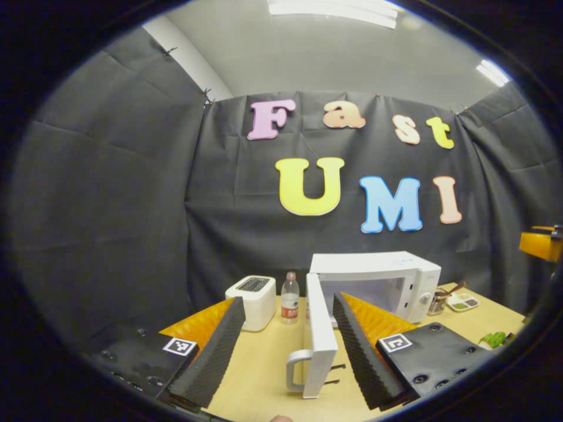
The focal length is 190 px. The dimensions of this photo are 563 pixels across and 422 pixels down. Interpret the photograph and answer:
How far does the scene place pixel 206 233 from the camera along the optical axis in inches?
36.35

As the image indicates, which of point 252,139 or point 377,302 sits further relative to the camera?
point 252,139

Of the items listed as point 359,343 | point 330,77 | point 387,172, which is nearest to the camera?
point 359,343

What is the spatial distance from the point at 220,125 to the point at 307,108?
563 mm

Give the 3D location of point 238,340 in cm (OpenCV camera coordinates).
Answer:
(-14.4, 47.9, 46.5)

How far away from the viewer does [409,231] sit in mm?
816

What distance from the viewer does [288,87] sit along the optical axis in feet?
7.241

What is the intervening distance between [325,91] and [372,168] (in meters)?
0.691

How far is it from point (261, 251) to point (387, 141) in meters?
0.986

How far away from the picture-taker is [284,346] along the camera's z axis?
0.443 metres

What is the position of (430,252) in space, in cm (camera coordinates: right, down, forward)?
(81.6, 25.3, 76.4)

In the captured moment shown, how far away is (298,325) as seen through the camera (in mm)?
577

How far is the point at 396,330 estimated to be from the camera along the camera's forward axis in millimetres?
72

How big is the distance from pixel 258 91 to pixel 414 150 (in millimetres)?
2538

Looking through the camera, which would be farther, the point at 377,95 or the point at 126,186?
the point at 377,95

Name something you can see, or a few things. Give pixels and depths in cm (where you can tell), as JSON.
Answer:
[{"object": "utensil holder", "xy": [438, 300]}, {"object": "small dish", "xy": [463, 302]}, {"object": "white microwave", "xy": [380, 281]}, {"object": "water bottle", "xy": [290, 306]}, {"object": "white toaster", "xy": [253, 302], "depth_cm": 52.0}, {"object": "wooden table", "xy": [269, 369]}]

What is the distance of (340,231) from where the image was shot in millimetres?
869

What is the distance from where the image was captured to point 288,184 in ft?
3.018
